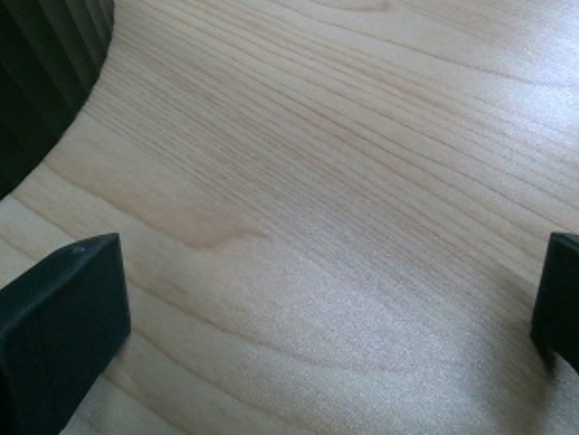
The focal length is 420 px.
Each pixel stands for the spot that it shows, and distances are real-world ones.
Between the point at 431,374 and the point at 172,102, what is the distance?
0.336 feet

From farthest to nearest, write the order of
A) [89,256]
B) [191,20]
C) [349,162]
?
[191,20] → [349,162] → [89,256]

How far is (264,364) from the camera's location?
9.2 cm

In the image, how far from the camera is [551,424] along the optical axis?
85mm

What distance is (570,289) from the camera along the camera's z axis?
74 millimetres

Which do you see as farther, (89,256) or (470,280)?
(470,280)

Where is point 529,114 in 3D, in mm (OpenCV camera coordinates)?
(71, -30, 122)

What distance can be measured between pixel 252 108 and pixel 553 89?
0.300ft

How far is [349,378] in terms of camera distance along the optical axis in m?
0.090

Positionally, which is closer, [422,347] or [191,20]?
[422,347]

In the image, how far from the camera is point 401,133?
0.392ft

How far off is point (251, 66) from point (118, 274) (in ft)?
0.270

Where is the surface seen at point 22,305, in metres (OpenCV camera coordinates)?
(-0.037, 0.012, 0.057)

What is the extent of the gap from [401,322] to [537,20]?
4.62 inches

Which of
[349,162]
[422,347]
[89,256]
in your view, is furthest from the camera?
[349,162]

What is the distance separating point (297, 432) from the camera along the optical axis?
0.085 metres

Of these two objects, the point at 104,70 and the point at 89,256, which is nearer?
the point at 89,256

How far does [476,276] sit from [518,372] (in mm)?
23

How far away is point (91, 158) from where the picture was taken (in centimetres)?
11.8

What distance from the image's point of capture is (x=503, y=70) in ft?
0.426

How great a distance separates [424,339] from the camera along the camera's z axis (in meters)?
0.093

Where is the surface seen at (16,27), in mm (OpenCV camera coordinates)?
(-63, -44, 97)
